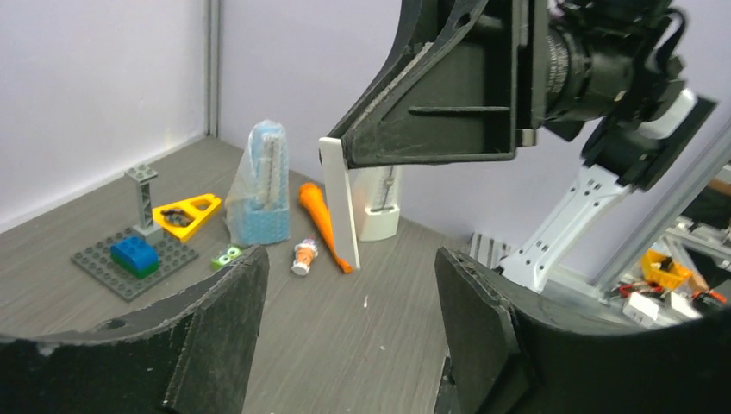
Q: Tell me the distance from the viewpoint to the surface at (210, 146). In centimetres, please. Digits only.
A: 91.7
Q: Next, the distance between the surface at (297, 79) and the surface at (310, 301). In centimetres, please. Digits only.
A: 50.5
Q: Depth reading at the surface at (353, 56), in centimetres? Digits only.
A: 77.3
Q: How far is the surface at (105, 203) to the surface at (336, 56), in centimetres? Digits only.
A: 53.0
Q: At what distance from the camera does the surface at (297, 79) appear, in centimetres? Digits only.
A: 84.3
